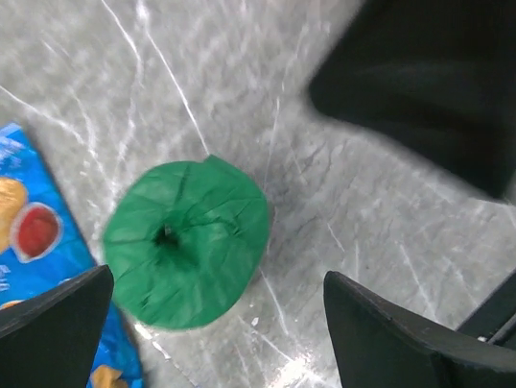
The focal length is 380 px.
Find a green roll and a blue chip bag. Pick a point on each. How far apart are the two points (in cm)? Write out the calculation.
Green roll: pixel (186, 234), depth: about 26.1 cm
Blue chip bag: pixel (5, 242), depth: about 36.7 cm
Offset in the image plane: about 19.2 cm
Depth offset = 36.7 - 26.1 = 10.6 cm
Straight-line distance = sqrt(offset in the image plane^2 + depth offset^2) = sqrt(19.2^2 + 10.6^2) = 21.9 cm
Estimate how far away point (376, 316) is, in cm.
9.6
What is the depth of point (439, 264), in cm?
33.9
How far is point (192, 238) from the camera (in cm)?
25.6
